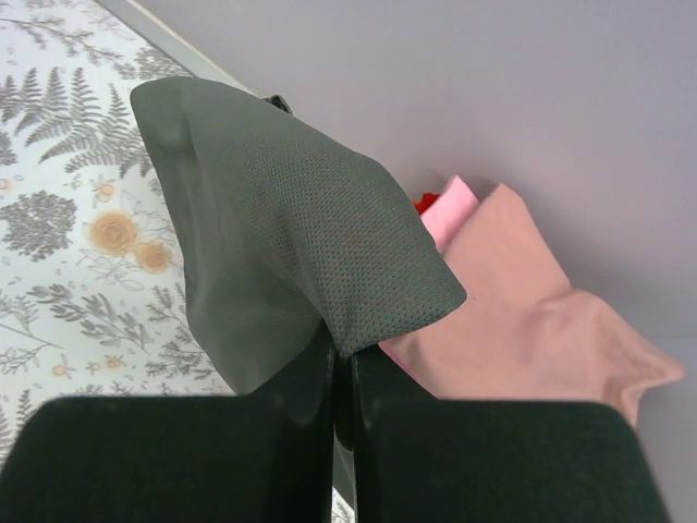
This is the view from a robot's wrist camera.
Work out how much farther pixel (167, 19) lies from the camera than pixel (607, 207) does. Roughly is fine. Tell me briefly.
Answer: Roughly 0.08 m farther from the camera.
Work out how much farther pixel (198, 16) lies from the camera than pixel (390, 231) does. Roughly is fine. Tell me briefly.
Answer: Roughly 0.29 m farther from the camera.
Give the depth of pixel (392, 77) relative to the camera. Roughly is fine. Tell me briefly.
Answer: 0.36 m from the camera.
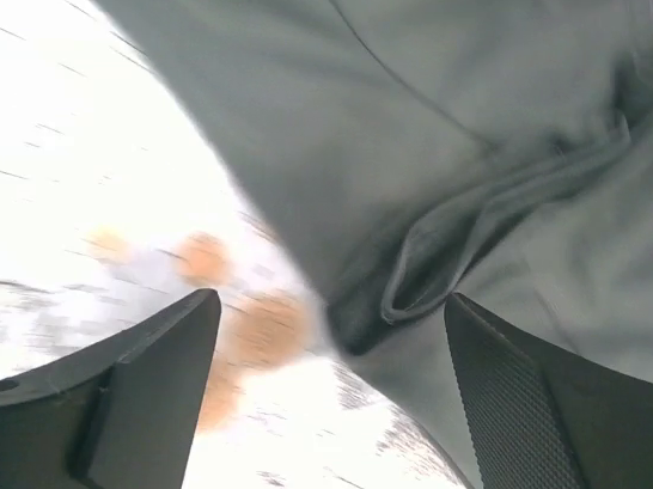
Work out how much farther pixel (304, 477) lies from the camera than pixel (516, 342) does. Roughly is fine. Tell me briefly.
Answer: Roughly 0.11 m farther from the camera.
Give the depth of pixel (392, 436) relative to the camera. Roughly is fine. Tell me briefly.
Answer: 0.21 m from the camera.
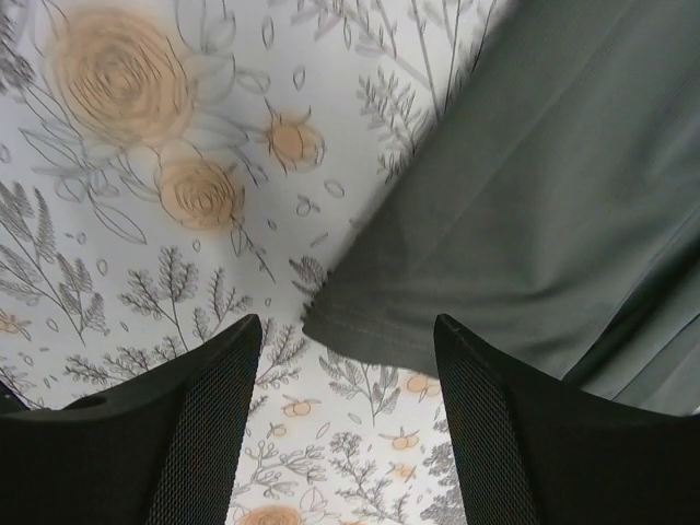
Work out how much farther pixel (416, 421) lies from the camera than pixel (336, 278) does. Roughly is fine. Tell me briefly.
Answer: Roughly 0.06 m farther from the camera.
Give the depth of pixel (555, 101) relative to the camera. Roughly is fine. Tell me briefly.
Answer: 0.14 m from the camera.
